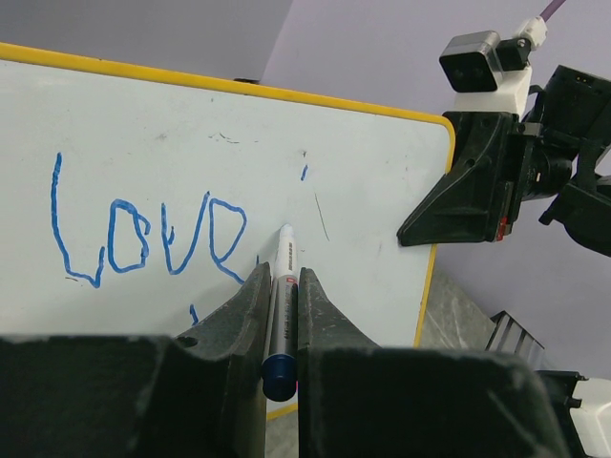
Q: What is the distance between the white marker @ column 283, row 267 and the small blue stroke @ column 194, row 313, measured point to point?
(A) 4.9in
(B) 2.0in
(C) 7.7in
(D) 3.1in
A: (D)
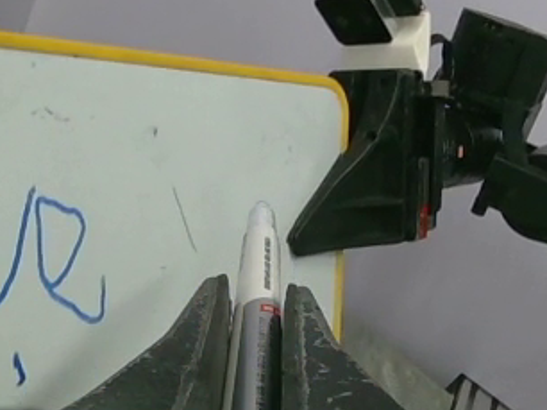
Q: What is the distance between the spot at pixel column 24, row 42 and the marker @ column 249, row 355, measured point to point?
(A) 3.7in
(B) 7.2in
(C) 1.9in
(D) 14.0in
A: (B)
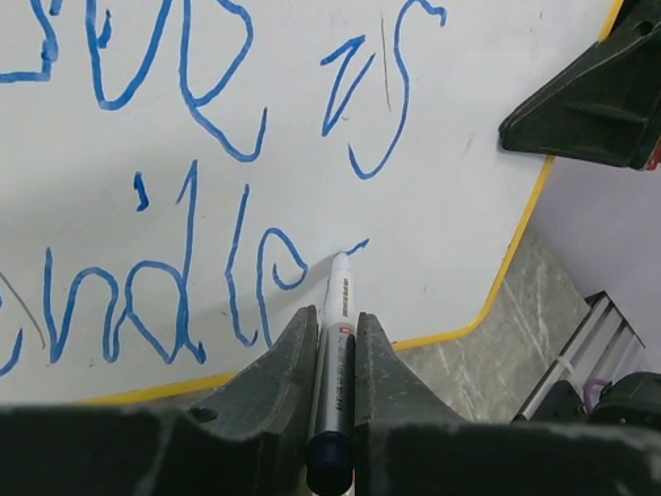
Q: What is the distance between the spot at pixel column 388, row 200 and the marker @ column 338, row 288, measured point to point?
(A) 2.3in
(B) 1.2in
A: (A)
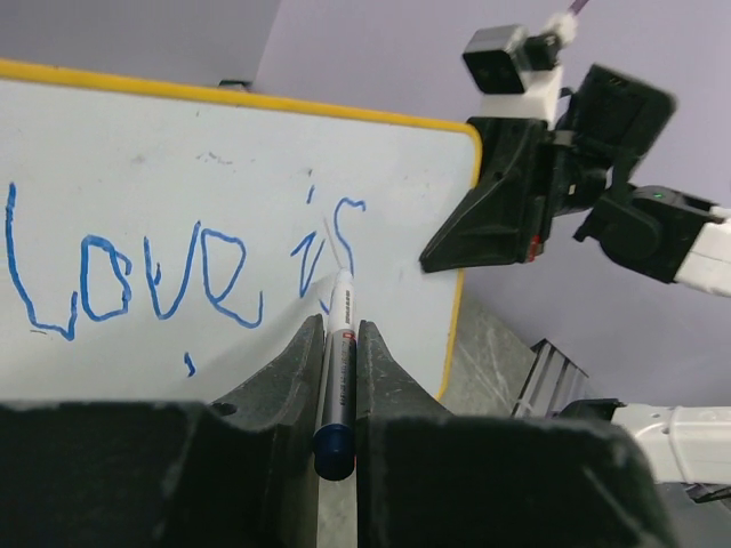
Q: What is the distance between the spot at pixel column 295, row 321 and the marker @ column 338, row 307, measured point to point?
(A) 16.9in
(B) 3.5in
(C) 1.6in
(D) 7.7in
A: (B)
